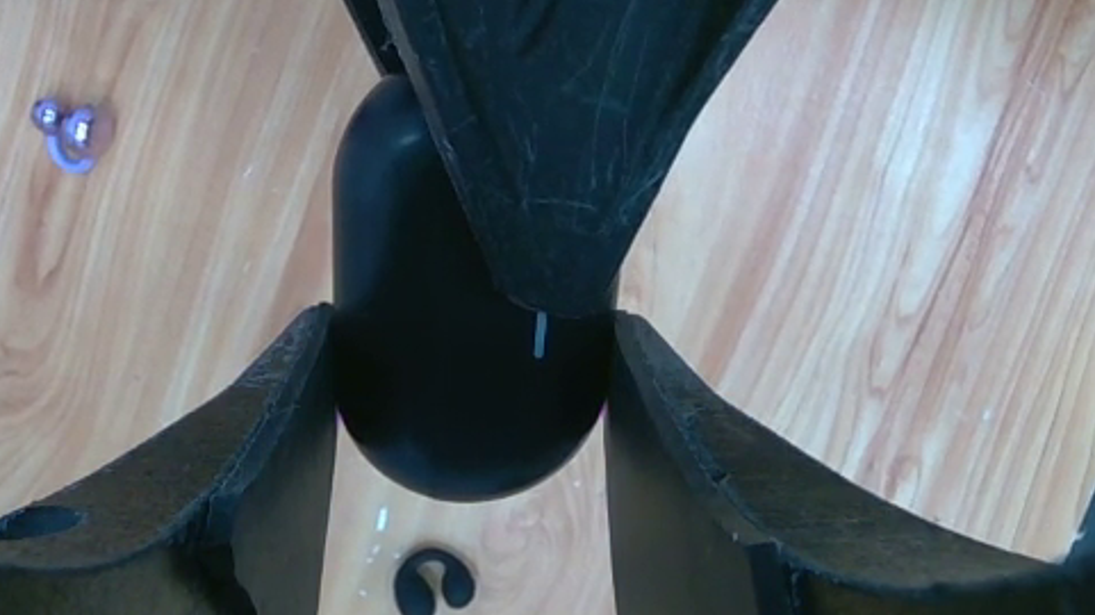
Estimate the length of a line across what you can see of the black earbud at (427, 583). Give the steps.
Physical size ≈ 2.5 cm
Edges: (395, 598), (464, 567)
Size in pixels = √((464 - 395)² + (598 - 567)²) = 76 px
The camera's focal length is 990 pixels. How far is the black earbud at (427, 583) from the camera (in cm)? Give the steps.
Depth = focal length × physical size / size in pixels = 990 × 2.5 / 76 = 32.6 cm
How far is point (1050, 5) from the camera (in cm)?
31.0
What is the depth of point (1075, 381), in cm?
31.1
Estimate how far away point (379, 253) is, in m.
0.126
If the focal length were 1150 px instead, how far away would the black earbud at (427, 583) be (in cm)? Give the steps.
Depth = focal length × physical size / size in pixels = 1150 × 2.5 / 76 = 37.8 cm
